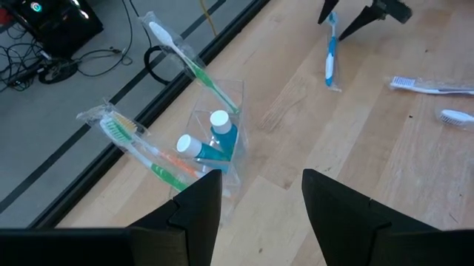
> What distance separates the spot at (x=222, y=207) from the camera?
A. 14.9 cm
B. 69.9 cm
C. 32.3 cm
C. 32.3 cm
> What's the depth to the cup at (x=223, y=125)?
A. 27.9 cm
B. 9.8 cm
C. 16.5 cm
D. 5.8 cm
A. 27.9 cm
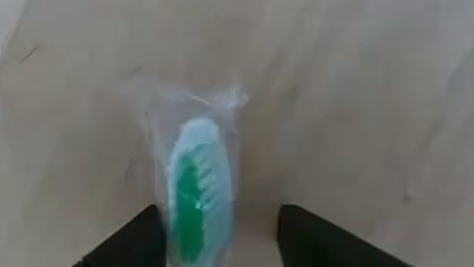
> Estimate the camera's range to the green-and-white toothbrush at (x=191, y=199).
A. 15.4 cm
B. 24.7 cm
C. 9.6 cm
C. 9.6 cm
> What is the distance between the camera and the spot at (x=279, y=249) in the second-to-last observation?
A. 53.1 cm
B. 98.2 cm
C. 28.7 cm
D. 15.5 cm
C. 28.7 cm
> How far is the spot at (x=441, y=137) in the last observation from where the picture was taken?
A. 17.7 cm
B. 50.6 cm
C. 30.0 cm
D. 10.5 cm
D. 10.5 cm
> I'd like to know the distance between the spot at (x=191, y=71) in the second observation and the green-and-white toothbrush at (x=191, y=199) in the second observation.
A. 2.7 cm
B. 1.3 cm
A. 2.7 cm
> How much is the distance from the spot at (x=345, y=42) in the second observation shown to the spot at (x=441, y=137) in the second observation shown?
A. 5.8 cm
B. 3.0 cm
B. 3.0 cm
